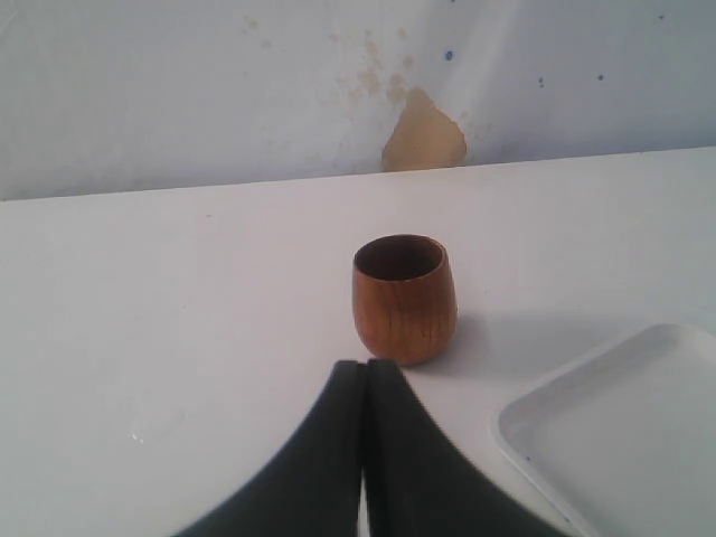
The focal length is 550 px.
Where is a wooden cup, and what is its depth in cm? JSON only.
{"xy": [404, 298], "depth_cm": 35.9}
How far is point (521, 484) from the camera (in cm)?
30.3
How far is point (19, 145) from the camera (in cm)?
77.3
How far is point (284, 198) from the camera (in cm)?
69.4
